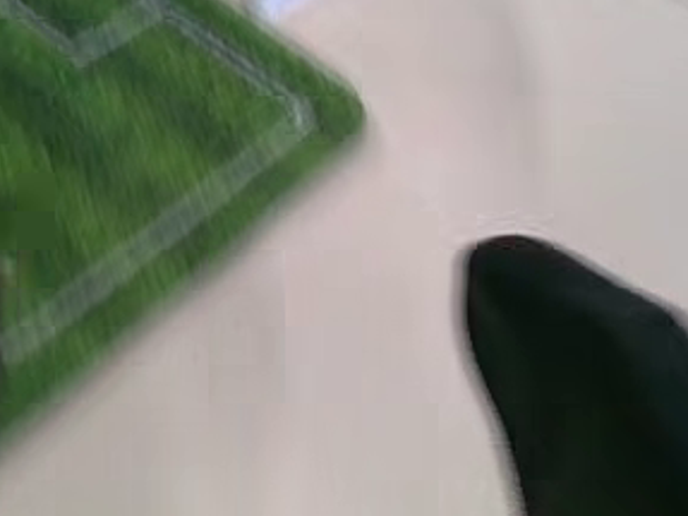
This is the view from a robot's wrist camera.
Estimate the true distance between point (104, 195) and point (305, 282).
5 cm
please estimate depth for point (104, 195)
20 cm
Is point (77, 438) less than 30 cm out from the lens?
yes
